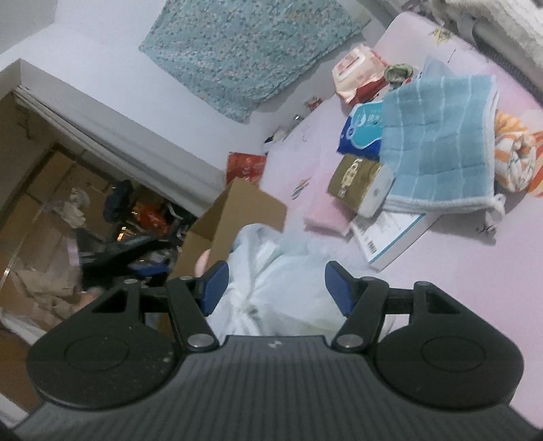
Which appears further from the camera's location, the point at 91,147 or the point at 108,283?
the point at 91,147

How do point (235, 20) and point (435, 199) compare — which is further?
point (235, 20)

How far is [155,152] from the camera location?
151.3 centimetres

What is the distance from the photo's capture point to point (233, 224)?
1.387 ft

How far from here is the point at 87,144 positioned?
4.674 feet

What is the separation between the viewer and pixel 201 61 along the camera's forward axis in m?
1.585

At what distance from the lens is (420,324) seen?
5.6cm

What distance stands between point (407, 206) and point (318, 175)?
0.838 ft

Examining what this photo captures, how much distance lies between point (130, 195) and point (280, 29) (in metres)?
1.959

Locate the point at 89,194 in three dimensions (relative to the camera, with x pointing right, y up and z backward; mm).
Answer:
(-2016, 149, -2229)

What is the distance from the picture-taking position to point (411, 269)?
0.220 m

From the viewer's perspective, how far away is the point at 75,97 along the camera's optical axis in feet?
3.991

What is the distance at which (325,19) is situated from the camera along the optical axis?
4.167 feet

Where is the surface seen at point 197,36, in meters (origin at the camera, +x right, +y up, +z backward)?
(-0.545, 1.213, -1.439)

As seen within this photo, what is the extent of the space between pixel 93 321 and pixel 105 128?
1795 mm

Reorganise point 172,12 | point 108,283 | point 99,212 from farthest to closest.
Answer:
point 99,212 → point 172,12 → point 108,283

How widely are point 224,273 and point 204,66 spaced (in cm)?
190.6

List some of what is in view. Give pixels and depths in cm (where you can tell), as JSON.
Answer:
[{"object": "blue towel", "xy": [437, 142], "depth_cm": 19.1}, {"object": "pink cloth", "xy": [325, 209]}, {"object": "pink mat", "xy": [475, 271], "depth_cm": 15.8}, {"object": "knotted white plastic bag", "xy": [271, 271]}]
